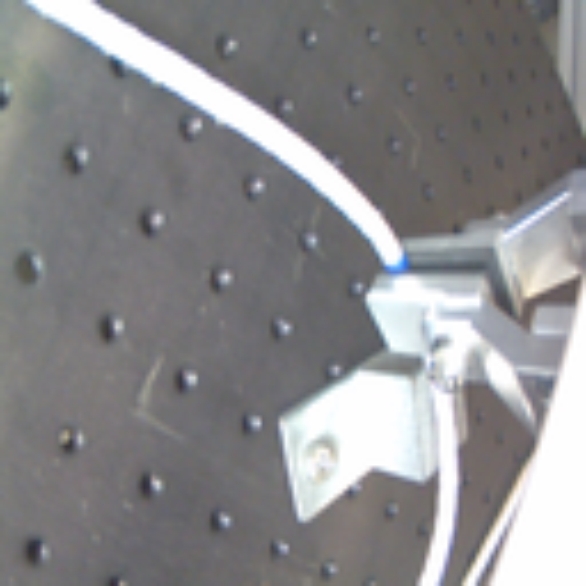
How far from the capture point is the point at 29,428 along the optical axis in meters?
0.107

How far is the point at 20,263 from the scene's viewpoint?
0.106 m

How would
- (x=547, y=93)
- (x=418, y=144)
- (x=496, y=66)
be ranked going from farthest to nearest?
(x=547, y=93) → (x=496, y=66) → (x=418, y=144)

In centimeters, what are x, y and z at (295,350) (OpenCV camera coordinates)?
(0.2, 1.3, 15.5)

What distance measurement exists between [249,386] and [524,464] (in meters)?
0.184

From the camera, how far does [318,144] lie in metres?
0.162

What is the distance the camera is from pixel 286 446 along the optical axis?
0.151 meters

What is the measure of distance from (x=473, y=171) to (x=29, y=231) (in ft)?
0.630

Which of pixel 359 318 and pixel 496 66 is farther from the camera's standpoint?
pixel 496 66

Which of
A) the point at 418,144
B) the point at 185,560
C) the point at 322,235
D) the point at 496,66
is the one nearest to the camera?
the point at 185,560

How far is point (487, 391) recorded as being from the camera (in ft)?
0.739

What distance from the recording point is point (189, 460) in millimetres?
133

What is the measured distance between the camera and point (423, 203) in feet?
0.643

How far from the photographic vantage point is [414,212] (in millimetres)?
192

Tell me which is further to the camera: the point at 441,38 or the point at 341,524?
the point at 441,38

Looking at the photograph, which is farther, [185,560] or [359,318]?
[359,318]

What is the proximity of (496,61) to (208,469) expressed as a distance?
217mm

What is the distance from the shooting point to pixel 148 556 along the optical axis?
0.125 meters

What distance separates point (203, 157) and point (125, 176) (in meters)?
0.024

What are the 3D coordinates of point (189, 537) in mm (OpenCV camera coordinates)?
(-29, 52, 132)

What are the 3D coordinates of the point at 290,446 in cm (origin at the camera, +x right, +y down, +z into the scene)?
(0.0, 3.5, 15.1)

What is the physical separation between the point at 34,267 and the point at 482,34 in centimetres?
22.9

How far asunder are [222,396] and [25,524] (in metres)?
0.061
